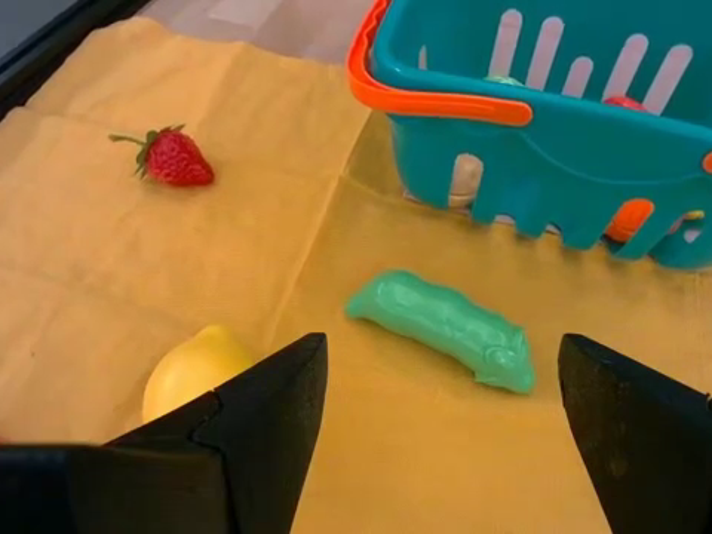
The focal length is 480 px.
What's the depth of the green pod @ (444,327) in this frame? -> Approximately 20.8 cm
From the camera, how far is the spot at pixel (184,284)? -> Approximately 25.4 cm
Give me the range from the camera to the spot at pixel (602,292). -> Approximately 23.7 cm
